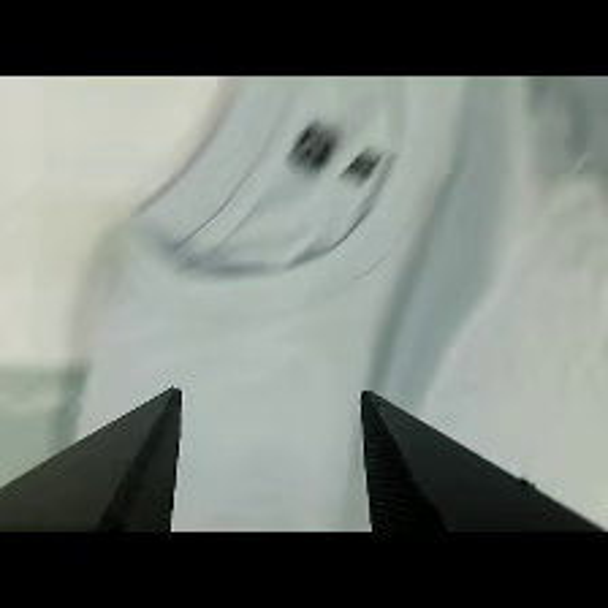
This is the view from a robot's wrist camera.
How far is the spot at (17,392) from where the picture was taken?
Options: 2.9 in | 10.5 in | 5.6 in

10.5 in

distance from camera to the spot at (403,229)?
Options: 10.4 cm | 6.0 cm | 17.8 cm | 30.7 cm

30.7 cm

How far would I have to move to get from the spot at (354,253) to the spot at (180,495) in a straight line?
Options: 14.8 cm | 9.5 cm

14.8 cm

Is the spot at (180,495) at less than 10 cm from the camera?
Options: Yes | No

No

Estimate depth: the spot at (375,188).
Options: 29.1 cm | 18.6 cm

29.1 cm

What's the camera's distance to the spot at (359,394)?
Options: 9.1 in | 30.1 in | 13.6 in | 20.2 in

13.6 in

